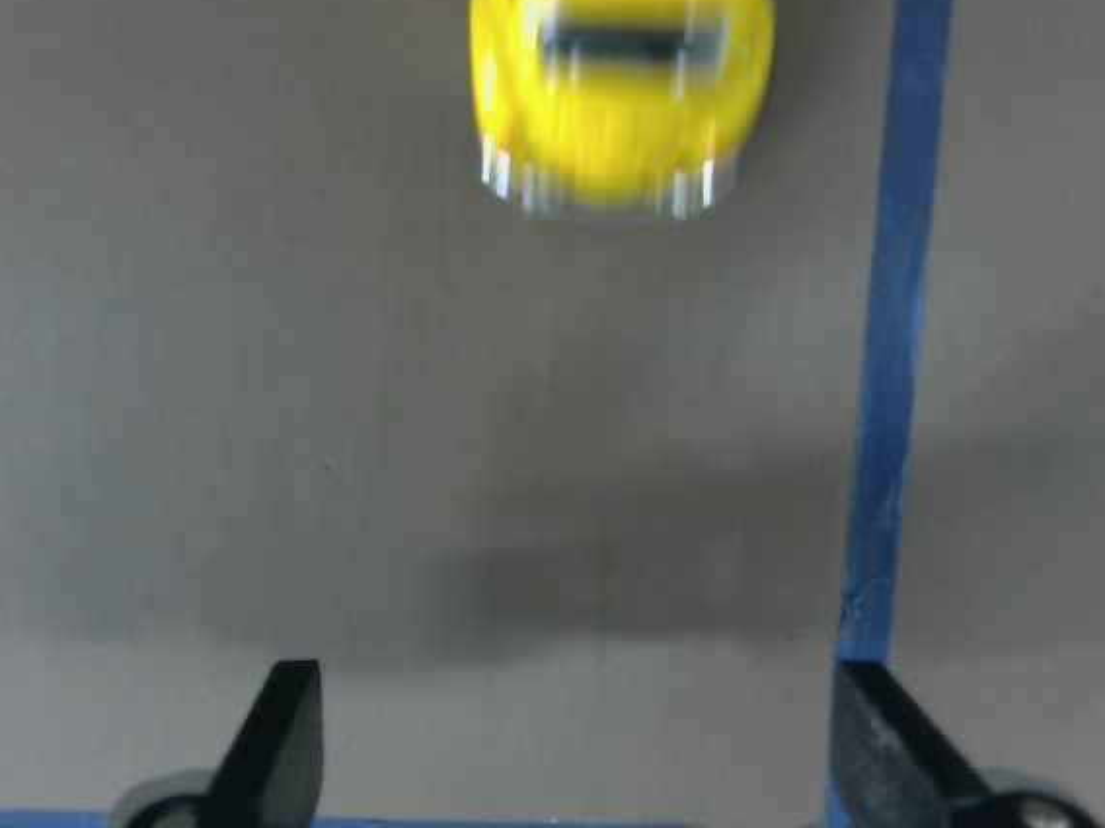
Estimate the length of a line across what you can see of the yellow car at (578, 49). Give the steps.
Actual size ≈ 4.7 cm
Edge pixels: (472, 45), (770, 57)
Size in pixels = √((770 − 472)² + (57 − 45)²) = 298 px
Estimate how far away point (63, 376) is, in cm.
16.6
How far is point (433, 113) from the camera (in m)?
0.161
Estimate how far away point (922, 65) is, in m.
0.161
